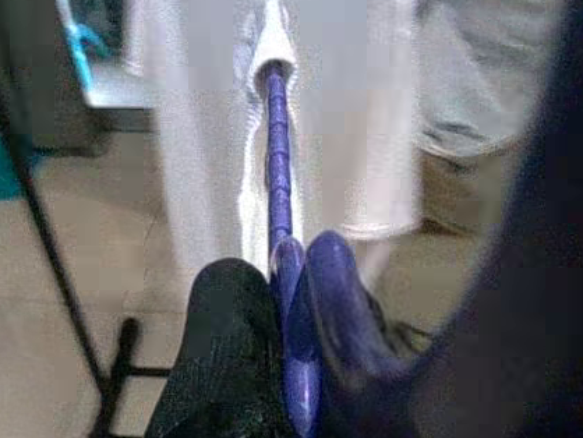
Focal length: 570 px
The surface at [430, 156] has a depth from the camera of 58.4 cm.
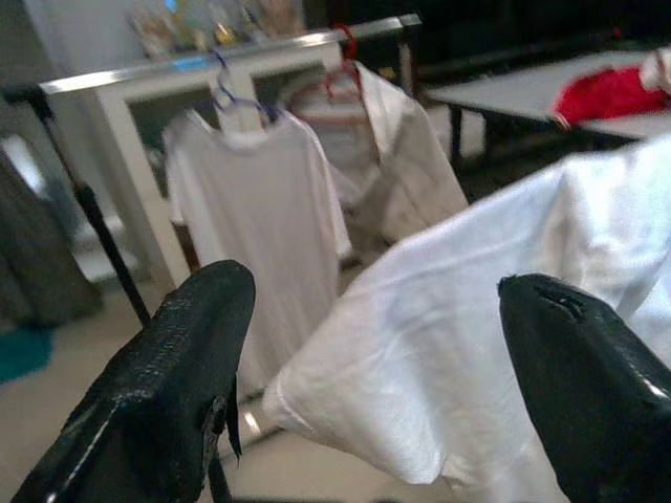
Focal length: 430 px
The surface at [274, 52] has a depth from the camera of 81.3 cm.
